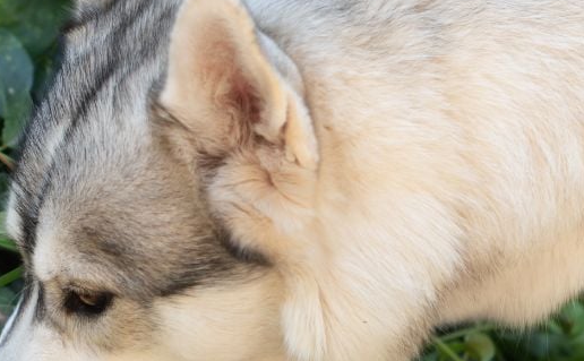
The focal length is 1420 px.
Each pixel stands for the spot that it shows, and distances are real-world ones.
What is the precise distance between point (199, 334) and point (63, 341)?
28 cm

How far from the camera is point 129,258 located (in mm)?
2649

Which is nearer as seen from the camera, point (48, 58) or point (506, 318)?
point (506, 318)

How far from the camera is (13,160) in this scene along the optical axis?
3.37 m

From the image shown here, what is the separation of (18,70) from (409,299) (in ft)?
5.21

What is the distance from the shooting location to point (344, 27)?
2.65 m

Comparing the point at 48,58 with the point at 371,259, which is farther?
the point at 48,58

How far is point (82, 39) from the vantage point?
299 centimetres

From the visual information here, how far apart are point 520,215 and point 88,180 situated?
0.84m

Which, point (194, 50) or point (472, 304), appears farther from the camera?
point (472, 304)

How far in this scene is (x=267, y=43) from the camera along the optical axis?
240cm

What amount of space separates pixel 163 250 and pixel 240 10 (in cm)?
56

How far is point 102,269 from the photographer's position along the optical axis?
267 cm

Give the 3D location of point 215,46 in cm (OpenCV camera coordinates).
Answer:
(-13, -22, 237)

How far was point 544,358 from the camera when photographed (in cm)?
421

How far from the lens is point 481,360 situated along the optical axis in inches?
161

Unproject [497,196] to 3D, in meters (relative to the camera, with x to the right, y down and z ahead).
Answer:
(0.39, 0.03, 2.75)

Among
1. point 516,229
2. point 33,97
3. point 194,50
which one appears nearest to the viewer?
point 194,50

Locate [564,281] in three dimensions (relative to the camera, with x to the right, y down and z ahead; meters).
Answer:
(0.58, 0.22, 3.09)

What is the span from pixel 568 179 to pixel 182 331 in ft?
2.63

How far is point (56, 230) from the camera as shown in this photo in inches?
107

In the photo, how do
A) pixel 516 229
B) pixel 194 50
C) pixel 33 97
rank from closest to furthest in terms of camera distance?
1. pixel 194 50
2. pixel 516 229
3. pixel 33 97

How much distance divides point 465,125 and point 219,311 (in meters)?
0.58
